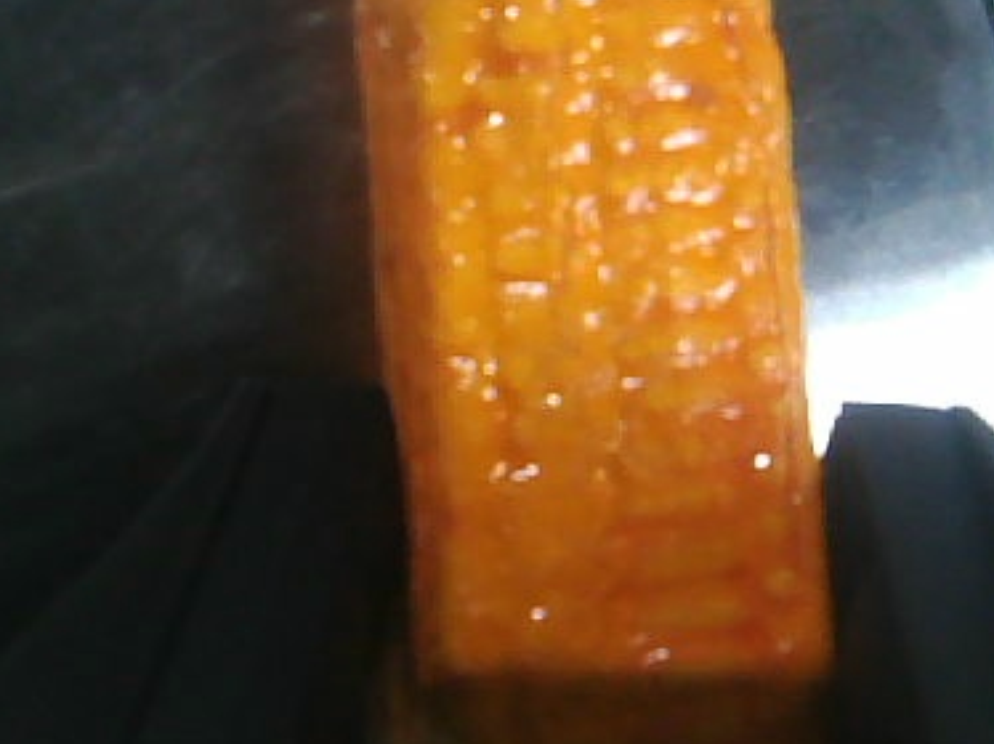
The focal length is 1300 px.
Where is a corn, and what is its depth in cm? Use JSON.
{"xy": [572, 70], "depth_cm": 9.9}
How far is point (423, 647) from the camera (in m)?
0.096
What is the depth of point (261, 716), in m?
0.077
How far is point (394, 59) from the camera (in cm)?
10.2
